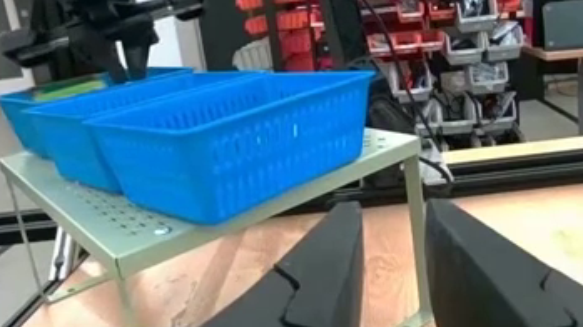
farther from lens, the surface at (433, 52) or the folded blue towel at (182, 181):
not in view
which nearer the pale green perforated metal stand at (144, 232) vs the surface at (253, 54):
the pale green perforated metal stand at (144, 232)
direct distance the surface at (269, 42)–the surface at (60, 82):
216.2 cm
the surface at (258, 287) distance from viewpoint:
7.0 cm
